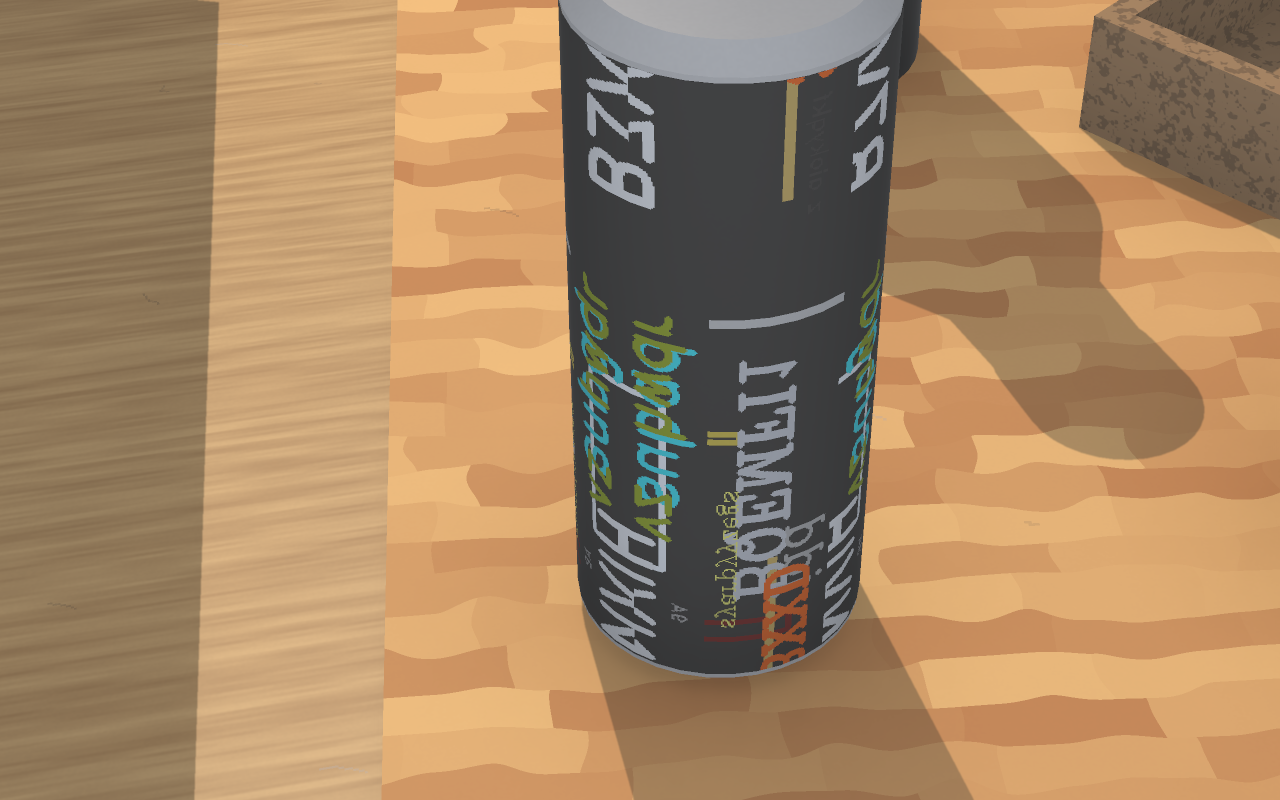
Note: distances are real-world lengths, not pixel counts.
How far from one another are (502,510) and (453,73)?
6.46 inches

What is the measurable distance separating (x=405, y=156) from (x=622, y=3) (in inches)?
8.50

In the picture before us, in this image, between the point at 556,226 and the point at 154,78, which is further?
the point at 154,78

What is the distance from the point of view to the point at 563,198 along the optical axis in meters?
0.532

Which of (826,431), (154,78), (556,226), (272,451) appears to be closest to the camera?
(826,431)

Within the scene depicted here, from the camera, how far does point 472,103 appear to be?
56.4 cm

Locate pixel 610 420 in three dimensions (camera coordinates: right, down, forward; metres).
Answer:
(-0.005, 0.003, 0.381)

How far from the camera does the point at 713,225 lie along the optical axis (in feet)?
1.134

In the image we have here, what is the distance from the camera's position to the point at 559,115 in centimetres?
56.0

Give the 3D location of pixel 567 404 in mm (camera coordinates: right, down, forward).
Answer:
(-15, 1, 475)

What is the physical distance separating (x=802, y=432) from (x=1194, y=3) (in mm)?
232

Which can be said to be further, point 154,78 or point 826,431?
point 154,78

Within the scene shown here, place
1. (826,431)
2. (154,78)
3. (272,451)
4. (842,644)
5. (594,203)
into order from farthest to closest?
(154,78) → (272,451) → (842,644) → (826,431) → (594,203)

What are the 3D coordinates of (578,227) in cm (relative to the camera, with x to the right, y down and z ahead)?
(-1.0, -2.8, 36.4)

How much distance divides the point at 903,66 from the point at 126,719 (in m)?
0.267

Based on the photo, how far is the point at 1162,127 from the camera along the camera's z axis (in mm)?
535

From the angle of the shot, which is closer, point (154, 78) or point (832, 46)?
point (832, 46)

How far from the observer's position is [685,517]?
0.385 metres

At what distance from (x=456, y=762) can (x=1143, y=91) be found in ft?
0.799

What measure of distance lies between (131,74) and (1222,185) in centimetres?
27.1

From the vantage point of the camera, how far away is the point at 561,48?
1.152 ft

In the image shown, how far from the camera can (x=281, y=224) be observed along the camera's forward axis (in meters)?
0.526

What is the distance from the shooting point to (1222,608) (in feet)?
1.404
